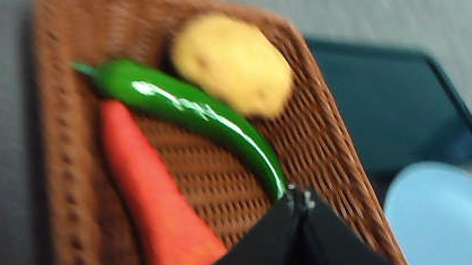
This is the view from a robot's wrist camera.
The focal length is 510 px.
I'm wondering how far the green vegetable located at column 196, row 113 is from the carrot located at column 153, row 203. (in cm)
7.6
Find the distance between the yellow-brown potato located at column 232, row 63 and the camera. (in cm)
34.1
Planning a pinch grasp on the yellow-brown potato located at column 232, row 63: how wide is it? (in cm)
5.9
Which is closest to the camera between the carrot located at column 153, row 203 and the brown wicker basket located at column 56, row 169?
brown wicker basket
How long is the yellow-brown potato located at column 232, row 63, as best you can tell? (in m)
0.093
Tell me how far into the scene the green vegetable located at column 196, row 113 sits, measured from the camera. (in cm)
33.8
